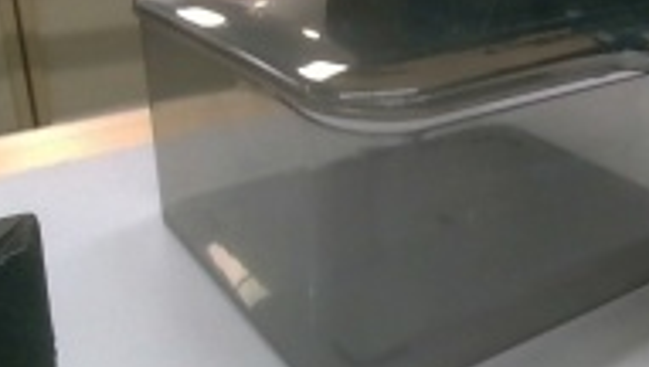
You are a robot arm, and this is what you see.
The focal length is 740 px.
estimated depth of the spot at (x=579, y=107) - 22.6 centimetres
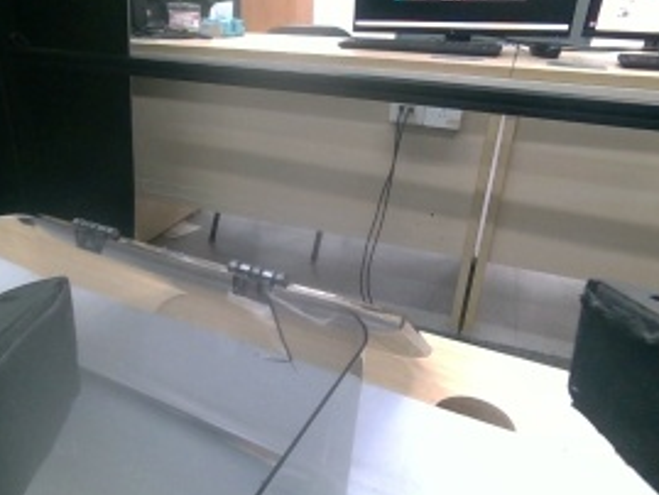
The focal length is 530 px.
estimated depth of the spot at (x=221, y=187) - 163.0 centimetres
